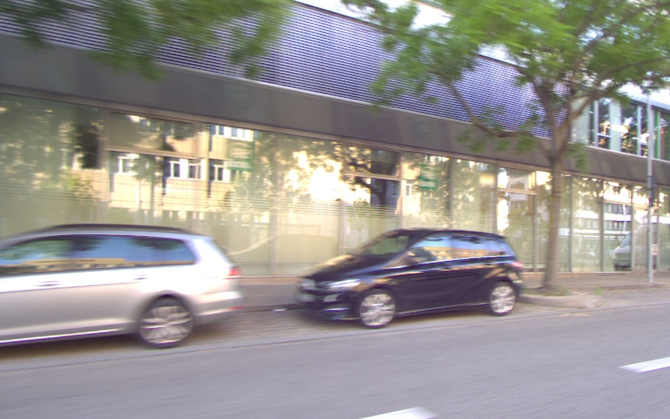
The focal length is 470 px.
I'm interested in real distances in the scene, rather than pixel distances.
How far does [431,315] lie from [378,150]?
6981 millimetres

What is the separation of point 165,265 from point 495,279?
223 inches

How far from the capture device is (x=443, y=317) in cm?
797

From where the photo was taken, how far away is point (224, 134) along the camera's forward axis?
12.3 meters

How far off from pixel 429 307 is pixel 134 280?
4.54m

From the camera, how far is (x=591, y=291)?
33.0 feet

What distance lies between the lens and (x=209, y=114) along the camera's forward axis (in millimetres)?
11305

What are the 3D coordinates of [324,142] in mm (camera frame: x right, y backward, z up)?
(-257, -12886, 1721)

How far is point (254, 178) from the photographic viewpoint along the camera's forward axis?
12015 mm

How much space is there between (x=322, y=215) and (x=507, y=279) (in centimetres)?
552

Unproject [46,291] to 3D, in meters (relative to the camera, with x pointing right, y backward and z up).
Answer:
(-3.22, -5.60, -0.89)

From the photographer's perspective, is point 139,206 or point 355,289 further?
point 139,206

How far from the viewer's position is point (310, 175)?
12.7 meters

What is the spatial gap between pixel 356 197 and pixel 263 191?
293 inches

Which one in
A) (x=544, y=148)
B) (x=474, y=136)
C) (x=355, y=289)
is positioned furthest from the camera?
(x=474, y=136)

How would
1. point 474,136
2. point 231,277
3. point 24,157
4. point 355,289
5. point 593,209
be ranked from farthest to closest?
1. point 593,209
2. point 474,136
3. point 24,157
4. point 355,289
5. point 231,277

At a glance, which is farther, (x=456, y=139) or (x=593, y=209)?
(x=593, y=209)

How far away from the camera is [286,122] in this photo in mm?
11910

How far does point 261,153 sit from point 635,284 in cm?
1144

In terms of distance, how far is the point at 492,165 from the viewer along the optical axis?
14.9m

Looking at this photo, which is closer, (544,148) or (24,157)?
(24,157)

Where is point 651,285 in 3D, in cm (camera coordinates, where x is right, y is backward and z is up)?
(948, -1326, -218)

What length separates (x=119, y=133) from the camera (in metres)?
10.8
